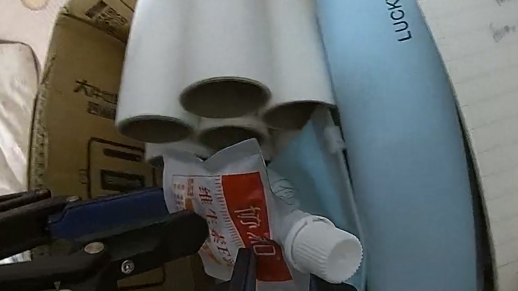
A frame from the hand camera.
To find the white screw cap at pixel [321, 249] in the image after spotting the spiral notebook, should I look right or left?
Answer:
Left
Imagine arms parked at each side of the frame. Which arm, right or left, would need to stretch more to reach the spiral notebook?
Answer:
Left
